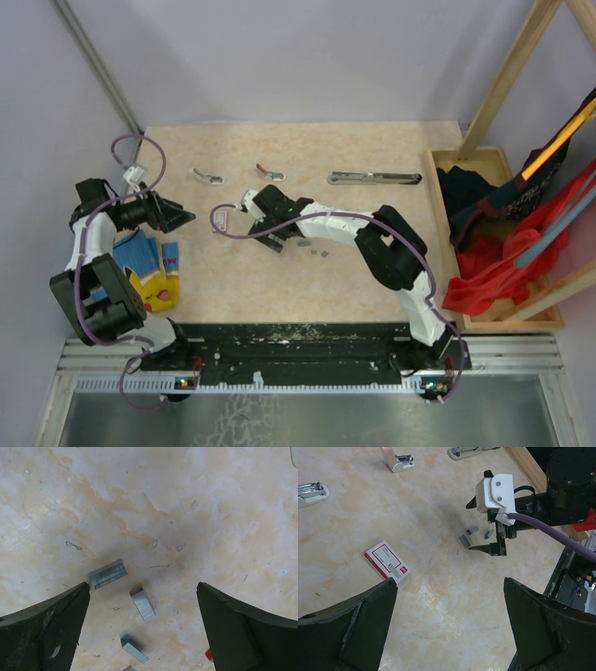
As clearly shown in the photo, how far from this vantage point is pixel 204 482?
6.01 inches

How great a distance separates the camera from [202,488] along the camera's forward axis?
0.154m

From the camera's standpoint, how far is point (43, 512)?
0.126 m

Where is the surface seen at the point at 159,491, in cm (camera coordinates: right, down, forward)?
(0.8, -5.5, 14.4)

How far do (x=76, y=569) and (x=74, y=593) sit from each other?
0.108 ft

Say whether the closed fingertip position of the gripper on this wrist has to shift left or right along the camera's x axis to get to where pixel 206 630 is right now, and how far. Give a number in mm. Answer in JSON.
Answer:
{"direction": "right", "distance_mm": 44}

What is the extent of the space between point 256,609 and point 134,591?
0.101 meters

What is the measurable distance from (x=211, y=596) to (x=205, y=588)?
1.2cm

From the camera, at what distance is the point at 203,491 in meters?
0.155

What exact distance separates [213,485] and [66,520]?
0.401 feet

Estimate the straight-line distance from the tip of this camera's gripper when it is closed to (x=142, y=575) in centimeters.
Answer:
1.6

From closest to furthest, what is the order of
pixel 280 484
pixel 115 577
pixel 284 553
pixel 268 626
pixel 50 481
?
pixel 268 626, pixel 50 481, pixel 115 577, pixel 280 484, pixel 284 553

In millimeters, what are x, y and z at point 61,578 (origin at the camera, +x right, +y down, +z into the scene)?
(-70, 14, 144)

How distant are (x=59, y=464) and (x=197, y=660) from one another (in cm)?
24.1

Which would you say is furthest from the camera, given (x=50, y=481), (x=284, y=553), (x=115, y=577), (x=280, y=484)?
(x=284, y=553)

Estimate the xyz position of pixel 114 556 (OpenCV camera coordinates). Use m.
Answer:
(-0.028, -0.003, 0.151)

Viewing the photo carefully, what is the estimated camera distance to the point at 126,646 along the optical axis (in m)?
0.168

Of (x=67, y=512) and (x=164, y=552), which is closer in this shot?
(x=67, y=512)

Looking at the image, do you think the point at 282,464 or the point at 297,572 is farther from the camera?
the point at 297,572

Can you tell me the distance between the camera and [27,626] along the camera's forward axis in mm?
70

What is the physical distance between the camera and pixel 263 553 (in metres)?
0.197

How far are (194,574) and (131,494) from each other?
3.77 inches

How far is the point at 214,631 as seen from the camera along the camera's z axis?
4.40 inches

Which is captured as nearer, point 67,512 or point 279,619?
point 279,619

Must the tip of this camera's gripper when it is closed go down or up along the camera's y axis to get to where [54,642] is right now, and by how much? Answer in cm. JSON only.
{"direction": "down", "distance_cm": 2.1}

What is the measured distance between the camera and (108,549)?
0.147m

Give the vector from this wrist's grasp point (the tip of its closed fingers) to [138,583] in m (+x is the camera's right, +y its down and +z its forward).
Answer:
(-0.005, 0.000, 0.016)
